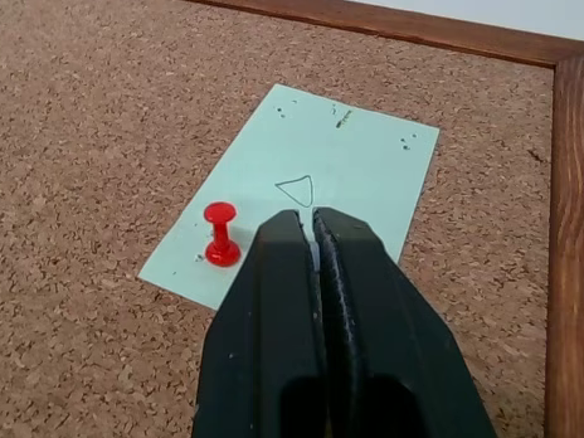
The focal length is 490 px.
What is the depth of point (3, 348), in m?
0.096
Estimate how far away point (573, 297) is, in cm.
9.9
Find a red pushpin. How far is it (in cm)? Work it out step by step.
Position in the image: (222, 234)
Edges: (221, 201), (223, 266)
Size in the image = sqrt((223 - 221)**2 + (266 - 201)**2) = 65 px
Physical size ~ 1.5 cm
Depth = focal length * physical size / size in the image = 490 * 1.5 / 65 = 11.3 cm
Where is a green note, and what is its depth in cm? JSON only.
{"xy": [350, 162], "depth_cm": 13.0}
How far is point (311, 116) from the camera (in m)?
0.143
